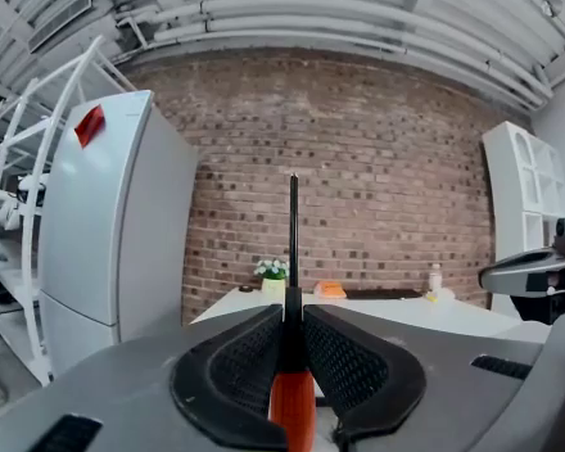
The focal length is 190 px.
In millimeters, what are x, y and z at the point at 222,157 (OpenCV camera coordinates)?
(-375, -425, 1144)

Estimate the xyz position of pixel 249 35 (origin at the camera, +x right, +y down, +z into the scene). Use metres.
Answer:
(-0.256, -1.383, 1.041)

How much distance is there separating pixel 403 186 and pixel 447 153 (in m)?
0.51

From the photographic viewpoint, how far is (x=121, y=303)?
564 millimetres

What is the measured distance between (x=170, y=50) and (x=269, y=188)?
65.85 inches

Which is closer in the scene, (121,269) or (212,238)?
(121,269)

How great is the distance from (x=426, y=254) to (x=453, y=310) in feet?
1.43

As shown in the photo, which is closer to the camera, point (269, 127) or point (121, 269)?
point (121, 269)

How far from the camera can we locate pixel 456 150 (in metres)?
1.08

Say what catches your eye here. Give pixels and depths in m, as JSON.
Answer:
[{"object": "screwdriver", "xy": [290, 392], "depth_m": 0.099}]

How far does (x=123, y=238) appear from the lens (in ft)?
1.89

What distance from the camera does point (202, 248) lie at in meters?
1.11

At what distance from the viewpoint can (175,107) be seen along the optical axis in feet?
3.91

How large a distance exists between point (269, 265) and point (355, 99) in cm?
122.4

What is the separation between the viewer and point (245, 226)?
110.8 centimetres

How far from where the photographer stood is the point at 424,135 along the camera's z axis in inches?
43.25

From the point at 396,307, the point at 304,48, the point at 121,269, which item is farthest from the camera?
the point at 304,48

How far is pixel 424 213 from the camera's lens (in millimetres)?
1067
